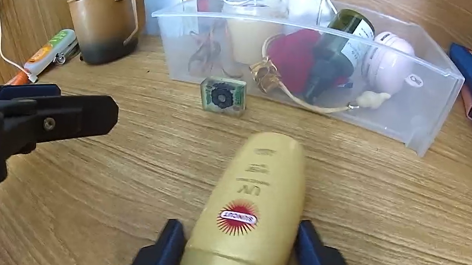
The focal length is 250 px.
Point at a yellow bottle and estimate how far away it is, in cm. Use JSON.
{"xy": [238, 248], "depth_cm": 9.2}
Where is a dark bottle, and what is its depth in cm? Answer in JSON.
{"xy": [336, 55], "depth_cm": 15.0}
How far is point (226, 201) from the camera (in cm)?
10.9
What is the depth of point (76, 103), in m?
0.088
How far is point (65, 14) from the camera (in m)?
0.314
